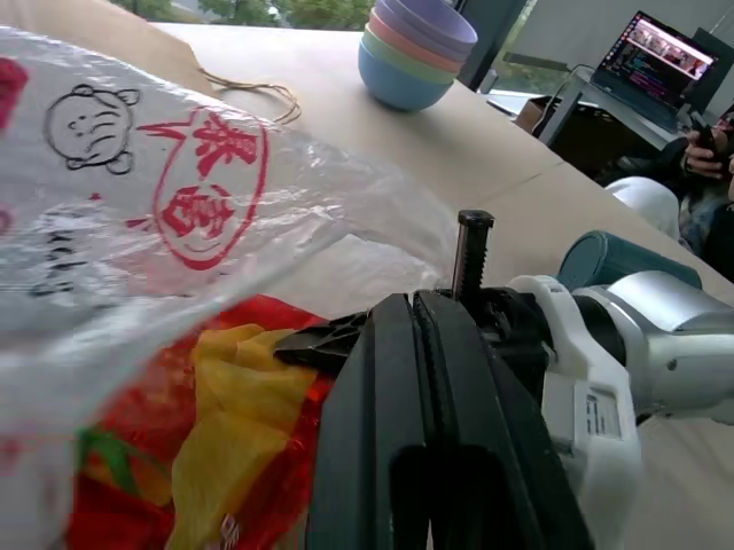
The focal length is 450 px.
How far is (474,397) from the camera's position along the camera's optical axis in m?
0.064

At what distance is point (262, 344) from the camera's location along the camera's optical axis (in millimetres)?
175

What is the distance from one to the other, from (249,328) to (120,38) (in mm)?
296

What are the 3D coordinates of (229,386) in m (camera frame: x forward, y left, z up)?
(0.159, 0.048, -0.038)

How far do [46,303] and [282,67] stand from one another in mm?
435

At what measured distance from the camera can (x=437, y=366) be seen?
70 mm

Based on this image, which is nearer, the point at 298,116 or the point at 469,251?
the point at 469,251

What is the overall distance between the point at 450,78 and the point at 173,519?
1.687ft

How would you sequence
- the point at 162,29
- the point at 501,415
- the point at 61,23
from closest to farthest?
the point at 501,415 → the point at 61,23 → the point at 162,29

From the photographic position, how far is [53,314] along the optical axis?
149 millimetres

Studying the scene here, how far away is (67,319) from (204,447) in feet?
0.206

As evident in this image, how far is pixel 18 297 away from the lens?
147mm

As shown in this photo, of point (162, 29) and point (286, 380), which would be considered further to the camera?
point (162, 29)

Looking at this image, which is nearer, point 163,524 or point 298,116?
point 163,524

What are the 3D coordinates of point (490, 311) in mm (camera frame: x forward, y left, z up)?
(172, -47, -13)

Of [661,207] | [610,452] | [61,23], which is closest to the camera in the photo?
[610,452]

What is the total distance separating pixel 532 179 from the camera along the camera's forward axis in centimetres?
57.4

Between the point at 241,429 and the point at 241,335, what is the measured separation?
40mm

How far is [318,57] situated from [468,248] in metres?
0.482

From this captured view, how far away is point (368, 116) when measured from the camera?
510 mm

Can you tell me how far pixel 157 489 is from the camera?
0.154m

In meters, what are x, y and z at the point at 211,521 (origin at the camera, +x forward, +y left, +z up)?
(0.138, 0.047, -0.075)

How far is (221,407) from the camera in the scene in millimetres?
156
